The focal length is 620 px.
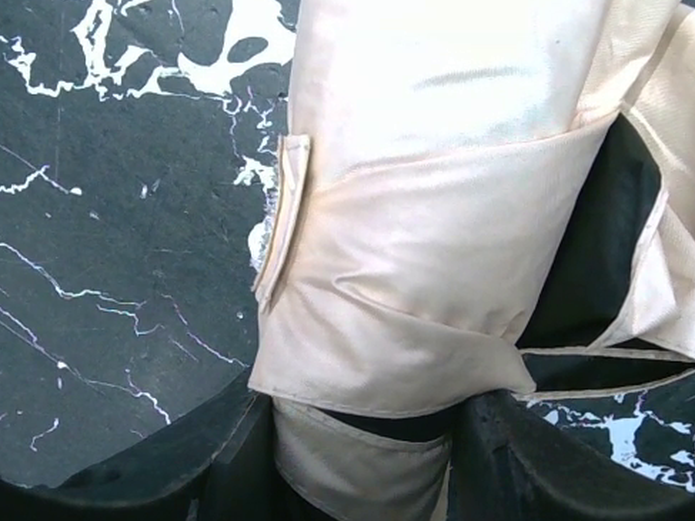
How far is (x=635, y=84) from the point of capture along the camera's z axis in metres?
0.115

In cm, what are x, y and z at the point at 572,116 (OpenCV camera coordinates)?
(3.8, -2.4, 10.2)

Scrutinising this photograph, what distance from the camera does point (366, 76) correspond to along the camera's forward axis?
9.7 cm

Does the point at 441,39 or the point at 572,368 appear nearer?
the point at 441,39

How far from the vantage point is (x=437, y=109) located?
0.316ft

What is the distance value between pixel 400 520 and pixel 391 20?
0.089 metres

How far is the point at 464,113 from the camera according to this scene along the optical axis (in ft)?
0.316

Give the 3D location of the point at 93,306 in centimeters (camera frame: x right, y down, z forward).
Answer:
(-6.6, 1.2, 16.4)

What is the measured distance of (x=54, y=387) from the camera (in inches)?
6.71

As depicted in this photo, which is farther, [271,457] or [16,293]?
[16,293]

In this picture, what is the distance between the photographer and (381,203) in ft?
0.322

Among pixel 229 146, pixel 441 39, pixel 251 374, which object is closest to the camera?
pixel 441 39

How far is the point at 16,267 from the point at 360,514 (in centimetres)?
11.2

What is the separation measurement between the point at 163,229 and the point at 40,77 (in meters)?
0.046

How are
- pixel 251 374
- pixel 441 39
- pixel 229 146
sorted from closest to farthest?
pixel 441 39 < pixel 251 374 < pixel 229 146

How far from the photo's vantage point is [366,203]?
99 mm

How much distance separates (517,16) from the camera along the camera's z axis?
3.73 inches

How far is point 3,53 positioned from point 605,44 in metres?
0.137

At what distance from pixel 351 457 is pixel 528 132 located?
0.063 meters

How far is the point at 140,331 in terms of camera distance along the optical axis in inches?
6.45

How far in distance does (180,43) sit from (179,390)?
0.286 feet

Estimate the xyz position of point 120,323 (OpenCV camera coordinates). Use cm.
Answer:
(-5.9, 1.7, 16.4)

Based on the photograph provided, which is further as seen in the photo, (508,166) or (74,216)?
(74,216)
